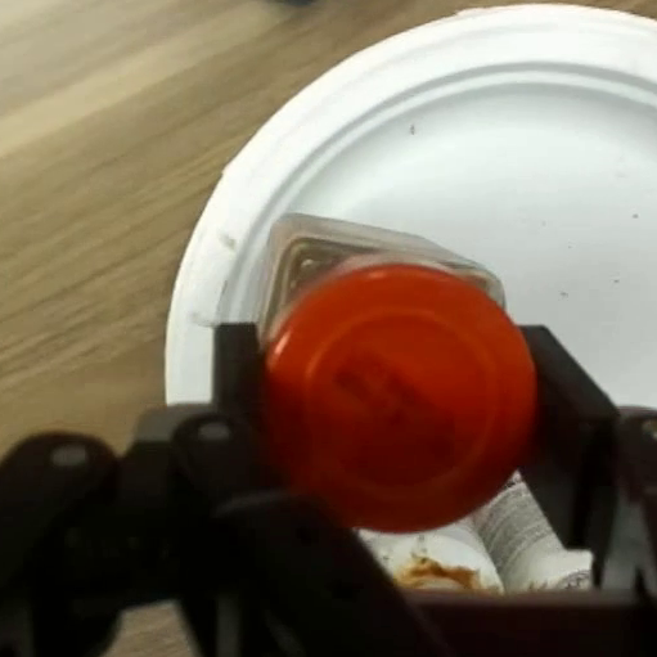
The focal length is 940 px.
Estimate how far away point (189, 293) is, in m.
0.29
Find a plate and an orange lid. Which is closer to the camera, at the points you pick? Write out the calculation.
Plate: pixel (559, 138), depth: about 29.0 cm
Orange lid: pixel (399, 367), depth: about 14.6 cm
Depths: 14.6 < 29.0
Closer: orange lid
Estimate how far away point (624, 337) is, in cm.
30.4
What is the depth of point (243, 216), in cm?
28.1
